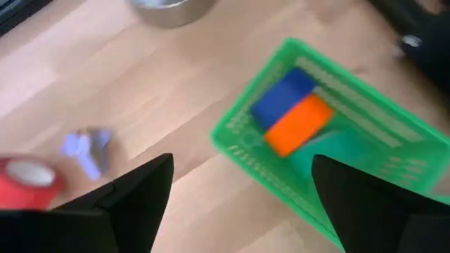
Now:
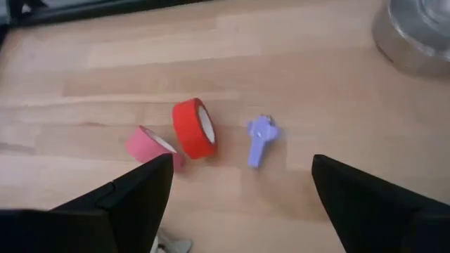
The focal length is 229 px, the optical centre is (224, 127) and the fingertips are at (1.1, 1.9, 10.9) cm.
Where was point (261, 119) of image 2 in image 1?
[69, 138]
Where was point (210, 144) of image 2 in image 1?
[44, 187]
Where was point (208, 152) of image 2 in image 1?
[52, 194]
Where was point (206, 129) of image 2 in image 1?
[32, 178]
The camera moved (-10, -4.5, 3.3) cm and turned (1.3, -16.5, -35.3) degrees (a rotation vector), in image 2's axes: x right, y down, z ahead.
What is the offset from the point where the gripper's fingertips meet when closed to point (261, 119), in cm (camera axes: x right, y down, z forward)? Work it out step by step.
Same point in image 1: (69, 138)
Lens distortion: small
Without the rotation = (69, 138) rotated by (-1.3, 16.5, 35.3) degrees = (165, 80)
Disparity in x = 165 - 261 = -96 px
Pixels from centre = 165 - 224 = -59 px
Depth = (focal length · move right - pixels from centre · move ahead) / disparity = (229 · (-10) - (-59) · 3.3) / (-96) = (-2290 - (-194.7)) / (-96) = -2095.3 / (-96) = 21.8 cm
Right of the camera = (x - centre x) · depth / focal length = (261 - 224) · 21.8 / 229 = 3.5 cm
Down from the camera = (y - centre y) · depth / focal length = (119 - 127) · 21.8 / 229 = -0.8 cm
Offset = (right, down, depth) - fingertips = (3.5, -0.8, 21.8) - (1.1, 1.9, 10.9) = (2.4, -2.7, 10.9) cm
Between the fingers? no
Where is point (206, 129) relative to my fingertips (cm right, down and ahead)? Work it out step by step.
Same point in image 1: (32, 178)
Lens distortion: small
Without the rotation = (32, 178) rotated by (-1.3, 16.5, 35.3) degrees = (125, 91)
Disparity in x = 125 - 206 = -81 px
Pixels from centre = 125 - 224 = -99 px
Depth = (focal length · move right - pixels from centre · move ahead) / disparity = (229 · (-10) - (-99) · 3.3) / (-81) = (-2290 - (-326.7)) / (-81) = -1963.3 / (-81) = 24.2 cm
Right of the camera = (x - centre x) · depth / focal length = (206 - 224) · 24.2 / 229 = -1.9 cm
Down from the camera = (y - centre y) · depth / focal length = (129 - 127) · 24.2 / 229 = 0.2 cm
Offset = (right, down, depth) - fingertips = (-1.9, 0.2, 24.2) - (1.1, 1.9, 10.9) = (-3.0, -1.7, 13.3) cm
Between the fingers? no
